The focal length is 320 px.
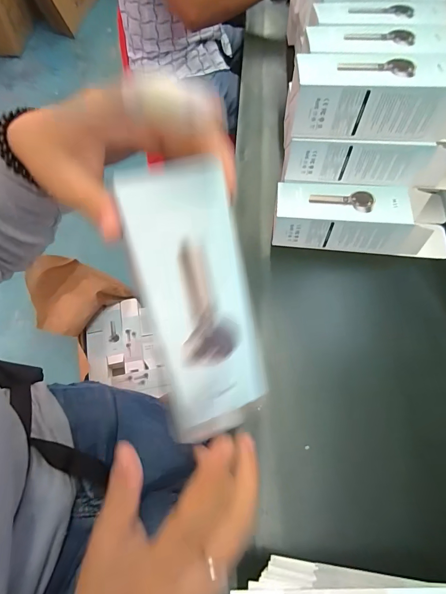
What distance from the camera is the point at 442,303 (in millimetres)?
392

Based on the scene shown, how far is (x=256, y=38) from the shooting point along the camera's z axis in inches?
27.88

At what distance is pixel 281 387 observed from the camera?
0.454 metres

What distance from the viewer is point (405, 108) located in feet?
1.061

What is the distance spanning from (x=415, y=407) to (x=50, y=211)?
44.0 cm

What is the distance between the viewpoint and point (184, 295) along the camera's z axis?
19.0 centimetres

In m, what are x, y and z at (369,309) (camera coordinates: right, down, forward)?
(0.195, 0.016, 0.424)

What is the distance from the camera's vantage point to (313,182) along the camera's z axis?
0.404m

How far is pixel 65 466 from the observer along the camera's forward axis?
0.362m

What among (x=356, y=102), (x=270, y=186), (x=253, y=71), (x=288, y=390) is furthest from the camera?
(x=253, y=71)

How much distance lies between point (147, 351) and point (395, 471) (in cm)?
80.9

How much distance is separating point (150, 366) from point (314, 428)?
2.316ft

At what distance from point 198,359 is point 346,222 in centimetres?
27.6

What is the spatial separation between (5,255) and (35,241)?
0.038 metres

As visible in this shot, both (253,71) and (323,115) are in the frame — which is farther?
(253,71)

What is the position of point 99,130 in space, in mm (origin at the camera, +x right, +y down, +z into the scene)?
(-63, -86, 163)

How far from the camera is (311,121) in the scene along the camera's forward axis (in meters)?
0.340

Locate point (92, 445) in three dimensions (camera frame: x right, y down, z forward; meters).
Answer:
(-0.161, 0.184, 0.404)

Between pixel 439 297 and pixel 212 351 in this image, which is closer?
pixel 212 351

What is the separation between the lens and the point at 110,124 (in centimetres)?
15.9

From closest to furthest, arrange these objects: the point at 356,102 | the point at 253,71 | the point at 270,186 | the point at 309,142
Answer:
the point at 356,102
the point at 309,142
the point at 270,186
the point at 253,71

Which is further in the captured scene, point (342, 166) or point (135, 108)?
point (342, 166)

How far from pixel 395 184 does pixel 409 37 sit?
0.507 ft
